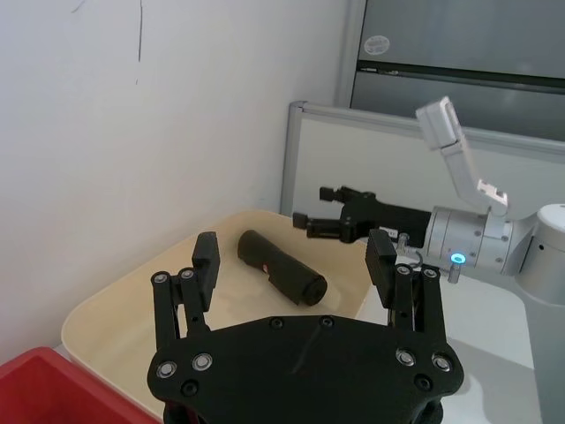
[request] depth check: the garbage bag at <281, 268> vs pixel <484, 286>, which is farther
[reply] Pixel <484, 286> is farther.
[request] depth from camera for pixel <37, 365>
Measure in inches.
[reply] It's 13 in away.
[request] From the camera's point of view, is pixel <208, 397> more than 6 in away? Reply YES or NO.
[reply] NO
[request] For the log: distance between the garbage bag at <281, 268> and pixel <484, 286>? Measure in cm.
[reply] That's roughly 41 cm.
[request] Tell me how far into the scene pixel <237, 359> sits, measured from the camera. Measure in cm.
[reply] Roughly 11 cm.
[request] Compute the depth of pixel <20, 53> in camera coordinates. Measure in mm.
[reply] Roughly 300 mm from the viewpoint.
